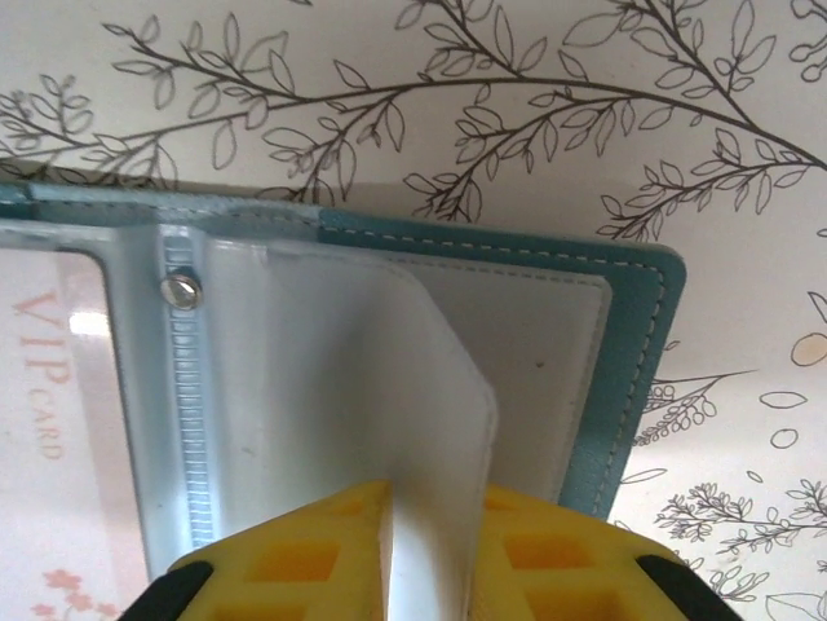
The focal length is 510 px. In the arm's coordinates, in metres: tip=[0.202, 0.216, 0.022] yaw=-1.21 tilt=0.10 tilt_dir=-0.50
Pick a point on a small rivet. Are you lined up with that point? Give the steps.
Small rivet: pixel (182, 291)
Going straight down, the gripper lands at: (423, 502)
Offset right in the picture ≈ -0.038 m
Offset up in the picture ≈ 0.041 m
Picture right, in the arm's axes = (cos(yaw), sin(yaw)) = (cos(-1.21), sin(-1.21)) = (0.353, -0.936)
Picture up, in the arm's axes = (-sin(yaw), cos(yaw)) = (0.936, 0.353)
Move = offset right × picture right + offset up × picture up = -0.038 × (0.353, -0.936) + 0.041 × (0.936, 0.353) = (0.025, 0.050) m
Target = tip + move = (0.202, 0.216) + (0.025, 0.050) = (0.227, 0.266) m
Distance to move = √(0.025² + 0.050²) = 0.056 m
Lined up (within 0.02 m)? 0.056 ≥ 0.02, so no
